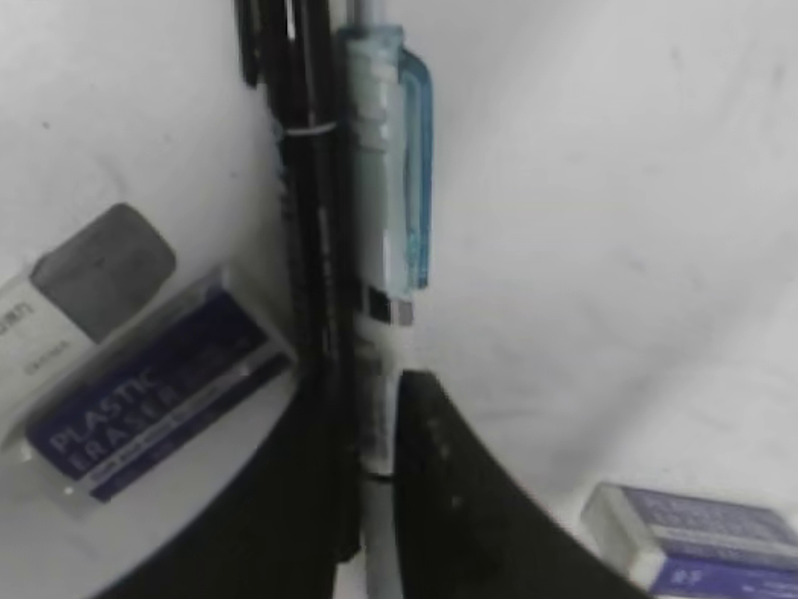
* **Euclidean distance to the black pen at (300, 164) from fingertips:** 46 mm
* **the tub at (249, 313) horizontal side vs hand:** not found
